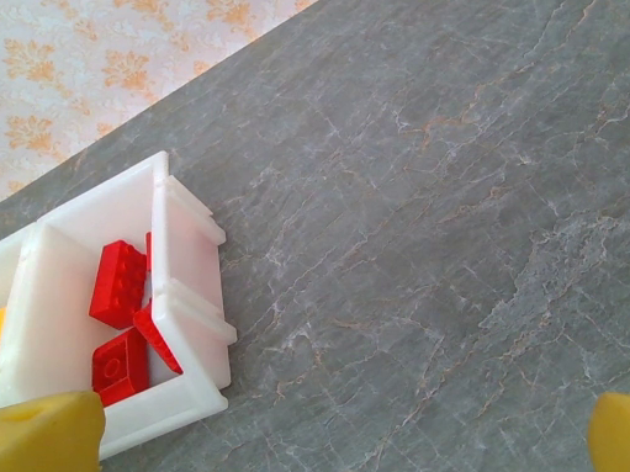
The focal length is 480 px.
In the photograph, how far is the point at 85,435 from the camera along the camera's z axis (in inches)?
3.54

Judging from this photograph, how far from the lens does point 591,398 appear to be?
22.1 centimetres

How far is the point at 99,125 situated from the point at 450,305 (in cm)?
49.4

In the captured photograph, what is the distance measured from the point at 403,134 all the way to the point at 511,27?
127 mm

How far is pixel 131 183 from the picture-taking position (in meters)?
0.36

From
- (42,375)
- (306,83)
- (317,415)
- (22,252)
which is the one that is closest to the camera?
(317,415)

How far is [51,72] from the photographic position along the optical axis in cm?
54.8

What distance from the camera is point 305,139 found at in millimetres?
415

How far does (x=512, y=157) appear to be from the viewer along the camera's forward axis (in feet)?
1.02

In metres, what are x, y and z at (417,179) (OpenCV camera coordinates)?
(0.073, -0.040, 0.337)

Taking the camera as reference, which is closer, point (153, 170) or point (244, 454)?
point (244, 454)

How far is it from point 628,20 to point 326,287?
0.29 meters

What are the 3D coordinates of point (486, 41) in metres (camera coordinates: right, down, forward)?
(0.139, -0.158, 0.379)

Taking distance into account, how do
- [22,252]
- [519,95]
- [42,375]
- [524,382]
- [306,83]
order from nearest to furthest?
[524,382], [42,375], [519,95], [22,252], [306,83]

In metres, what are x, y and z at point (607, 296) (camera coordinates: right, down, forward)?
(0.152, 0.032, 0.240)

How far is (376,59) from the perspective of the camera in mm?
430

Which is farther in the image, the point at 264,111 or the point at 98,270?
the point at 264,111

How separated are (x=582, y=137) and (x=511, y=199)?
0.06 meters

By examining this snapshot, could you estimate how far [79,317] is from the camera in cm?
36.4

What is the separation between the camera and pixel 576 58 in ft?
1.08

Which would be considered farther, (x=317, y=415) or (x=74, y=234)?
(x=74, y=234)

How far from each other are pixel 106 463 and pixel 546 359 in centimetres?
29.0

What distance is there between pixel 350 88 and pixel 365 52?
0.04m
